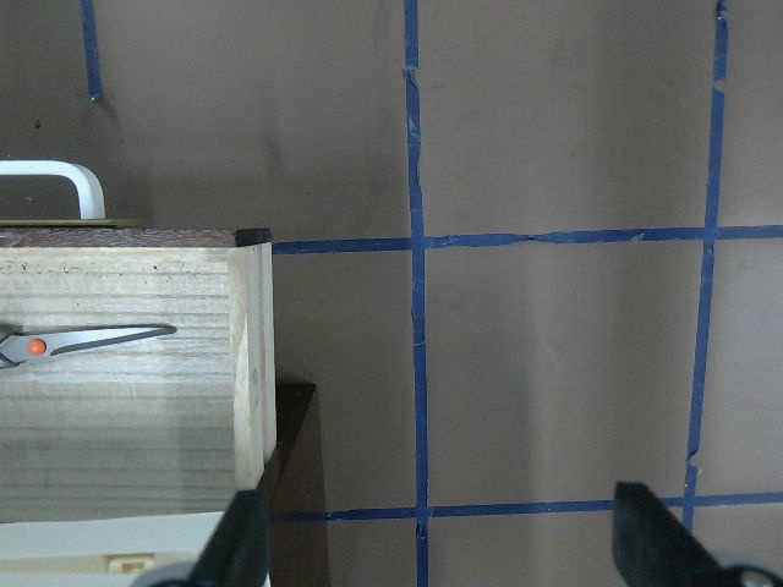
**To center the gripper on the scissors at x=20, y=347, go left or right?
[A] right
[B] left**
B

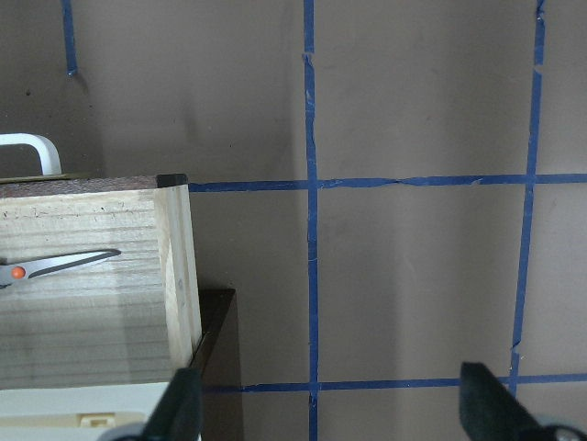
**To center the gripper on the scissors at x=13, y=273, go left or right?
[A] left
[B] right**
A

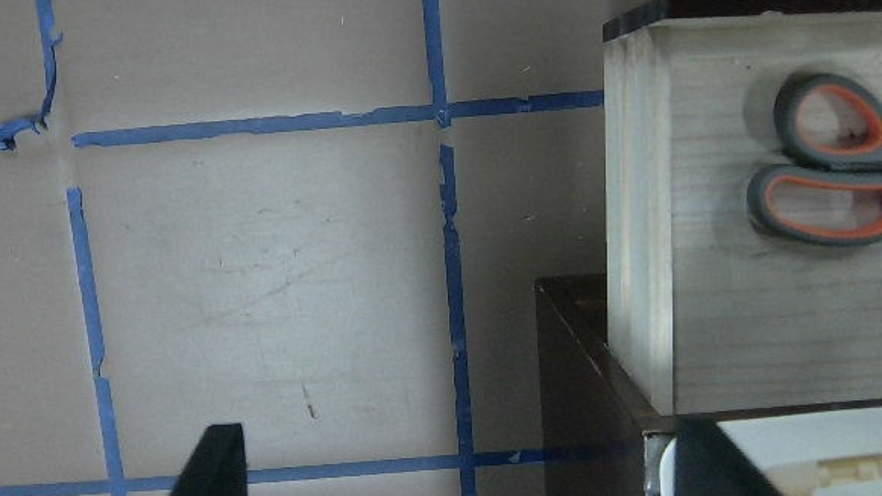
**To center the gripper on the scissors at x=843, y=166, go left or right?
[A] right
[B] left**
A

